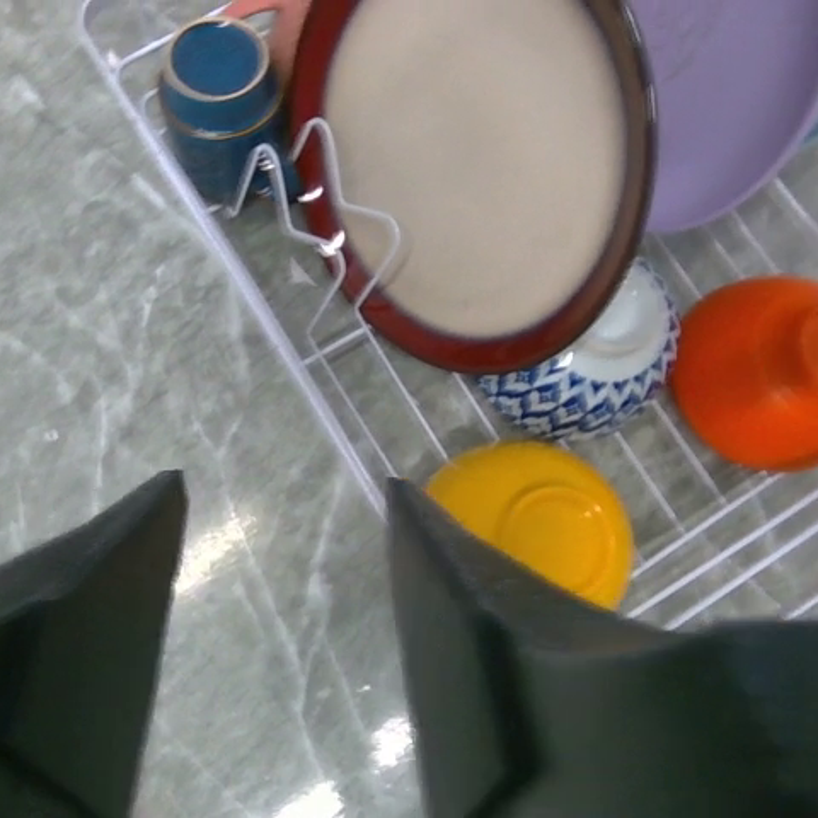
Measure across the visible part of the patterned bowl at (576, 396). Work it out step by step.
Real span: about 9.7 cm
Edges: (518, 425), (673, 308)
Span in pixels = sqrt((673 - 518)^2 + (425 - 308)^2) = 194 px
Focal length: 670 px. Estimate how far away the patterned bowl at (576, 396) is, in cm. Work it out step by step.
Depth = focal length * real span / span in pixels = 670 * 9.7 / 194 = 33.5 cm
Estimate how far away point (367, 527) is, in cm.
38.3
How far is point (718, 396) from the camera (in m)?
0.355
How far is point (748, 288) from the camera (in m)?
0.356
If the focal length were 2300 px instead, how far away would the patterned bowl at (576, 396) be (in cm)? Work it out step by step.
Depth = focal length * real span / span in pixels = 2300 * 9.7 / 194 = 115.0 cm
